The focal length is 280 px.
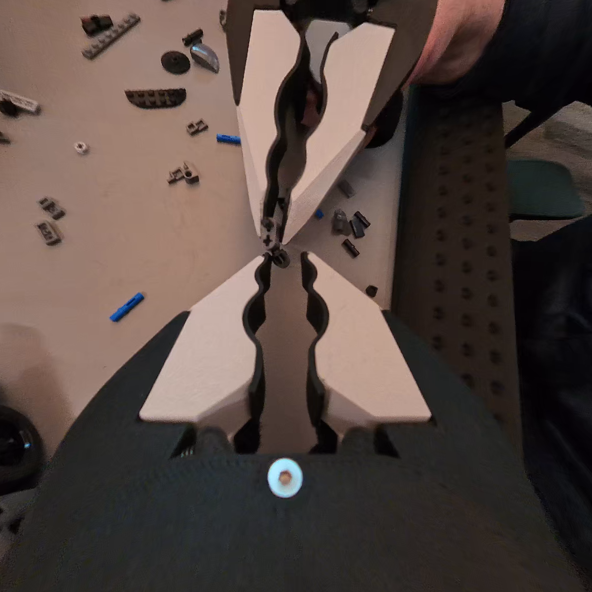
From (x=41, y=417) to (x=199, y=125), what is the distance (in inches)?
9.19

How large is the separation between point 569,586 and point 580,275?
0.322m

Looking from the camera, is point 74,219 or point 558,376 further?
point 558,376

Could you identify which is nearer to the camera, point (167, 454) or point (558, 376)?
point (167, 454)

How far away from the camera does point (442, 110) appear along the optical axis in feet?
0.856

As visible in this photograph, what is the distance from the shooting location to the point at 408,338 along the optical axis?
8.5cm

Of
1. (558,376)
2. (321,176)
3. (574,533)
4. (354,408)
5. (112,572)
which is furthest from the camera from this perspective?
(574,533)

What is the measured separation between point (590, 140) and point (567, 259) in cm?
194.3

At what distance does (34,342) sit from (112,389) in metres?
0.154

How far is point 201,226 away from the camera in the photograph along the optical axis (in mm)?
208

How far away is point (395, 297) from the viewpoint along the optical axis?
22.2cm

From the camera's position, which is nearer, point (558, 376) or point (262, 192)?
point (262, 192)

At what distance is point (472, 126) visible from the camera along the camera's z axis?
0.867ft

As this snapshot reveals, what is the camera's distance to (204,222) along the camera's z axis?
0.686ft

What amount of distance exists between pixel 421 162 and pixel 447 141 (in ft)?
0.121

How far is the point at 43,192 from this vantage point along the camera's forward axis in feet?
0.618

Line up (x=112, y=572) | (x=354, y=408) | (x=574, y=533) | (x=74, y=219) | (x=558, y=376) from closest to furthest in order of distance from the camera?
1. (x=112, y=572)
2. (x=354, y=408)
3. (x=74, y=219)
4. (x=558, y=376)
5. (x=574, y=533)

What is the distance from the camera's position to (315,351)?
80 millimetres

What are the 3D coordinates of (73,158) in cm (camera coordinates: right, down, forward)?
(-16.6, -10.3, 19.8)

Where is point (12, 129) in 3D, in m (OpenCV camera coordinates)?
(-0.209, -0.124, 0.193)

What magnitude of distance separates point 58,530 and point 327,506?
45 mm

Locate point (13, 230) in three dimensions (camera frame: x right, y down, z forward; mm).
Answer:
(-190, -45, 179)

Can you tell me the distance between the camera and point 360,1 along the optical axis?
0.114 metres
